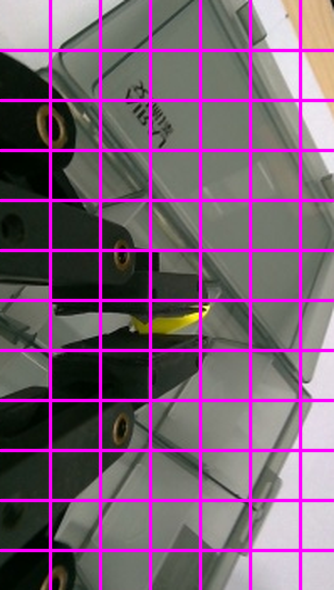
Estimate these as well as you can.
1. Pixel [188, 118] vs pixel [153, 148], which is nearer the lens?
Pixel [153, 148].
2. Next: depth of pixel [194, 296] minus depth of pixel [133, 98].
Around -5 cm.
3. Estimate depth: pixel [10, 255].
Around 5 cm.
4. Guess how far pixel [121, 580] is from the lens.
Around 14 cm.
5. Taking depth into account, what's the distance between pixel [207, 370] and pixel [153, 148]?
Around 11 cm.
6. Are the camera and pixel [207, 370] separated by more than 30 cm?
No.
